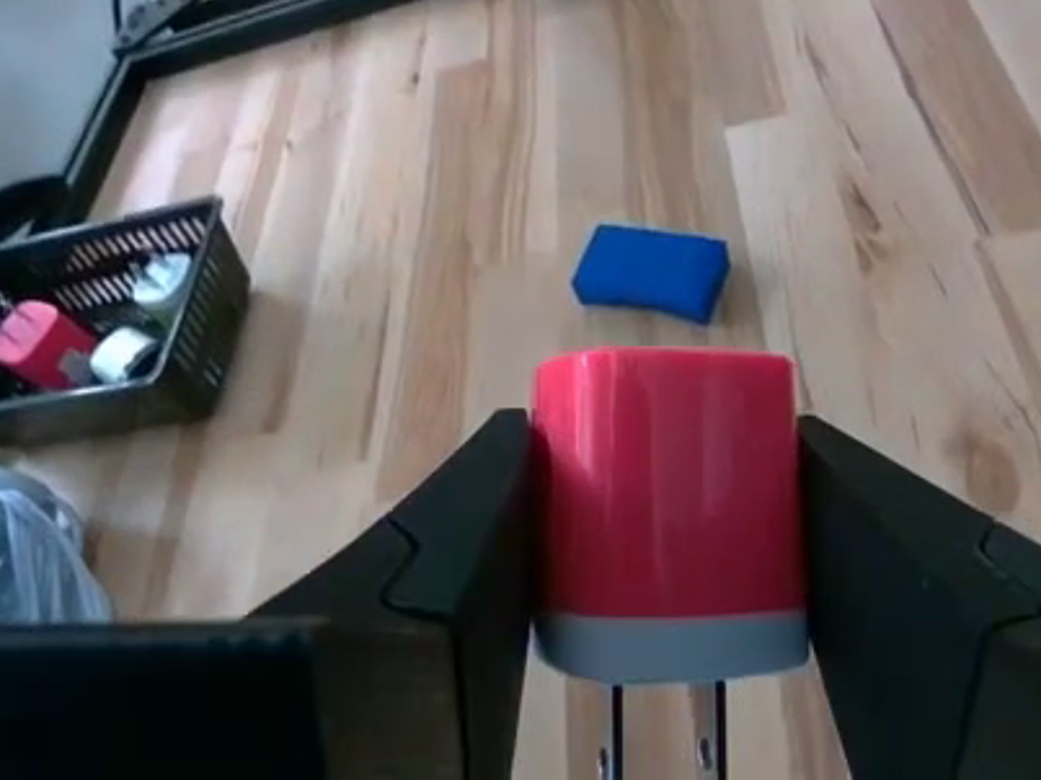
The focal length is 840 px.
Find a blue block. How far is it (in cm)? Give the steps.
Pixel: (649, 267)
Endpoints: (583, 259), (723, 283)
Apparent size = √((723 - 583)² + (283 - 259)²) = 142 px
Physical size ≈ 6.3 cm
Distance from the camera = focal length × physical size / apparent size = 840 × 6.3 / 142 = 37.3 cm
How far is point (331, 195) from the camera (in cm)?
48.0
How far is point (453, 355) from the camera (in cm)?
38.5
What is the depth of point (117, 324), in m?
0.472
